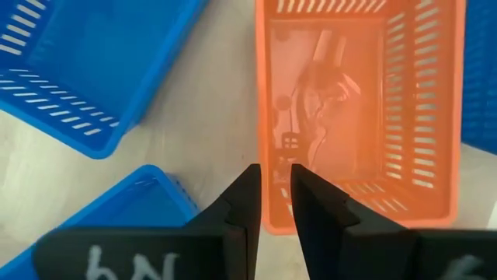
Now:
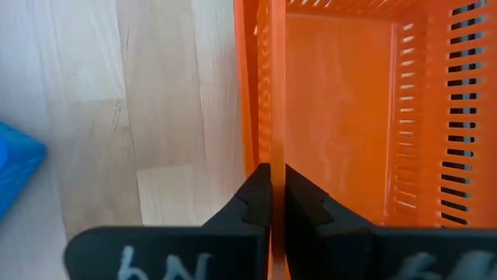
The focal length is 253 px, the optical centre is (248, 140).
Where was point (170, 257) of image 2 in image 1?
on the gripper
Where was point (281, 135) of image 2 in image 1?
moved
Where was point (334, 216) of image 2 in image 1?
on the gripper
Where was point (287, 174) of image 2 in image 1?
on the gripper
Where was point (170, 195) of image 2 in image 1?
out of view
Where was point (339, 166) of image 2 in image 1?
out of view
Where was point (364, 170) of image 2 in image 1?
out of view
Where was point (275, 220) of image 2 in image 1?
on the gripper
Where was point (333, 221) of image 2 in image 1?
on the gripper
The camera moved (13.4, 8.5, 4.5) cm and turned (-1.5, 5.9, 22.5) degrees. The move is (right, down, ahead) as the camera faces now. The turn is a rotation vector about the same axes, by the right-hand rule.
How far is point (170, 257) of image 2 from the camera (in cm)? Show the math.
Same point in image 1: it moves with the camera, so can't triangulate
Depth ≈ 3.5 cm
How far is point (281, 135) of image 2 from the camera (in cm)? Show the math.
Same point in image 1: it moved, so can't triangulate
Depth ≈ 8.2 cm
